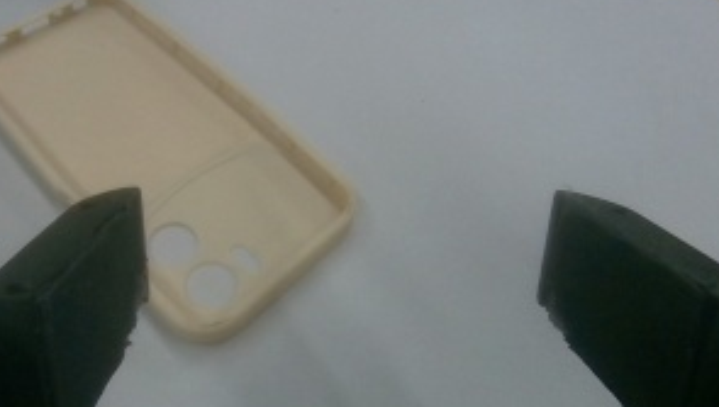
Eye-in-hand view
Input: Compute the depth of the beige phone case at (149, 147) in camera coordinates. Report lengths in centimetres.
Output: The camera is 20 centimeters from the beige phone case at (149, 147).
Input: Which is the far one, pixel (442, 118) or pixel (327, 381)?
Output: Pixel (442, 118), I'd say.
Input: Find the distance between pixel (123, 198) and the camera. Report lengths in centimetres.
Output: Somewhere near 9 centimeters.
